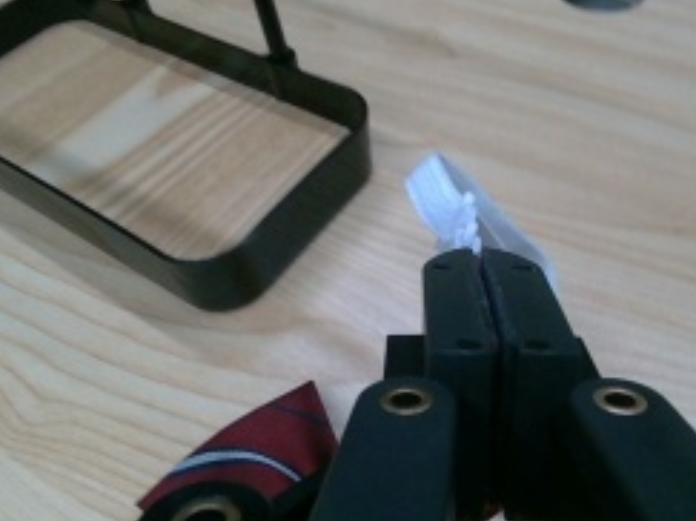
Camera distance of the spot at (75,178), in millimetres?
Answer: I'd say 269 millimetres.
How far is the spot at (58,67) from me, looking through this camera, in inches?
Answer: Roughly 12.5 inches.
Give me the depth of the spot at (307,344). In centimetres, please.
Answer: That's 21.4 centimetres.
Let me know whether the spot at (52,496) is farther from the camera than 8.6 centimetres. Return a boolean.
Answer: True
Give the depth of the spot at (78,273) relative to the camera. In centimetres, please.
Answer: Roughly 24.7 centimetres from the viewpoint.
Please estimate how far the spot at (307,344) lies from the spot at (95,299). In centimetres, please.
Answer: approx 8.3 centimetres
